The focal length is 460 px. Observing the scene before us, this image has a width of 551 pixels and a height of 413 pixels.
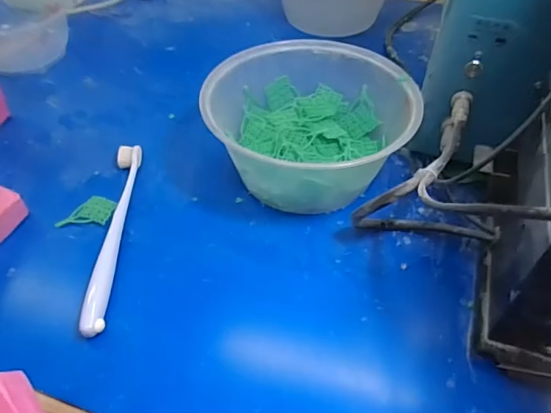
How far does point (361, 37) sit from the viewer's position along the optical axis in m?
0.59

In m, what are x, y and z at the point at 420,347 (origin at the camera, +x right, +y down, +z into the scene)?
(0.092, 0.089, 0.295)

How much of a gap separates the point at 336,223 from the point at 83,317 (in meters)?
0.20

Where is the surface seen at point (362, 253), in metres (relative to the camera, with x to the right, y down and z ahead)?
(0.066, 0.036, 0.352)

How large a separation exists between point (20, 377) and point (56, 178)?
0.716 ft

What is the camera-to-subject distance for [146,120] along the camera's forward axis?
18.13 inches

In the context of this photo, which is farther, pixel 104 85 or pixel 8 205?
pixel 104 85

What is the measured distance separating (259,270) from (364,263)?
0.256ft

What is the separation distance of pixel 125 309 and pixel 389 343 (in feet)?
0.58

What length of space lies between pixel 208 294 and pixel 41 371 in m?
0.11

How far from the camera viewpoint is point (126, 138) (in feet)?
1.44

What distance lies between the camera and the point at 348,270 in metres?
0.34

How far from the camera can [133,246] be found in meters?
0.35

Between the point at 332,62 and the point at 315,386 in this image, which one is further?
the point at 332,62

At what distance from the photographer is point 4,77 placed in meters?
0.50

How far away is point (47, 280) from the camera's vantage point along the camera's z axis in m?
0.33

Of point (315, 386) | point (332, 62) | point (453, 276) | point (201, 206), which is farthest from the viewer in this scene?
point (332, 62)

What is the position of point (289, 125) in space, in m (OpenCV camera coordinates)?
(0.012, -0.071, 0.404)

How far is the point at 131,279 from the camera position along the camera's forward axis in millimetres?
328

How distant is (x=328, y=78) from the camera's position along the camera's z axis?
1.409 feet

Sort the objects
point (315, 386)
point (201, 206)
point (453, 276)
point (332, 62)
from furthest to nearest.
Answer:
point (332, 62)
point (201, 206)
point (453, 276)
point (315, 386)

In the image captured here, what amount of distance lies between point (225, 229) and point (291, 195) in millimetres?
60

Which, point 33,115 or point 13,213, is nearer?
point 13,213
